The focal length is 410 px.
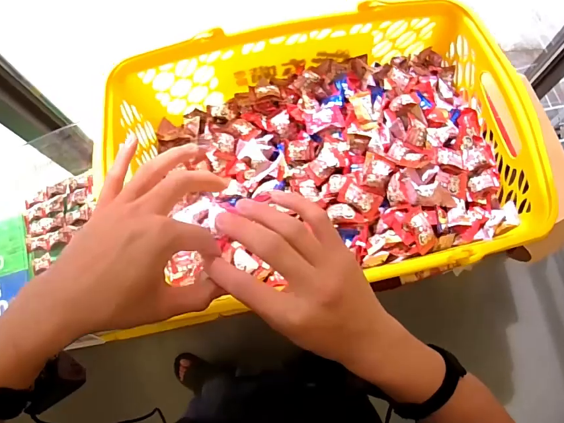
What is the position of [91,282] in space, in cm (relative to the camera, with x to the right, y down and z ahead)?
(-11.6, 4.2, 22.5)

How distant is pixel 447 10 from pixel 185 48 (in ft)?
1.082

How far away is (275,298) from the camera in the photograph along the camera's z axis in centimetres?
26.5

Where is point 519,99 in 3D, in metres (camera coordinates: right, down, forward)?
(0.278, -0.133, 0.399)

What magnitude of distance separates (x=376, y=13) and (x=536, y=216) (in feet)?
0.961

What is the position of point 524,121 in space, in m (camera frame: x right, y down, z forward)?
(0.280, -0.107, 0.395)

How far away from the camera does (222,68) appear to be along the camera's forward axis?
0.482m

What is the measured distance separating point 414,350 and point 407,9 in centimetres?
39.1

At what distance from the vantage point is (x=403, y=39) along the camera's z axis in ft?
1.612

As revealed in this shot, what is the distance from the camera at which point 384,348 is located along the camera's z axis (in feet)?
0.998

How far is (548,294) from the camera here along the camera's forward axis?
66.92 inches

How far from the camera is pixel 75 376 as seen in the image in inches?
10.95

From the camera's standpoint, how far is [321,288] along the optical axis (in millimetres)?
265

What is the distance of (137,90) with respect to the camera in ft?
1.522

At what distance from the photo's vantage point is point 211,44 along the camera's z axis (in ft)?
1.422
